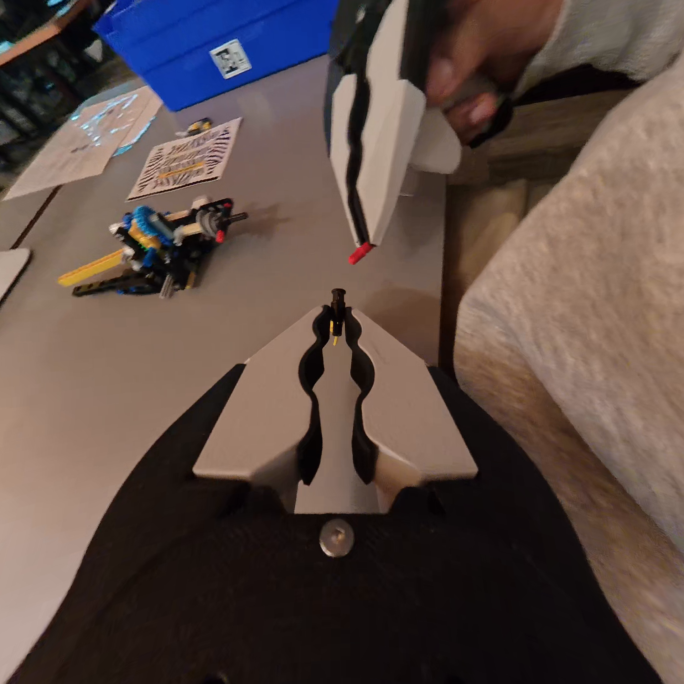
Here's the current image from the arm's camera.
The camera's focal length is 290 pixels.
The distance from the camera to the spot at <347, 538> is 5.2 centimetres.
Measured from the camera, the spot at <232, 421> is 7.6 centimetres away.
In camera coordinates, the spot at <507, 476> has a depth of 6.4 centimetres.
With the spot at <601, 563> set to zero depth, the spot at <32, 33> sits at 134.0 centimetres.
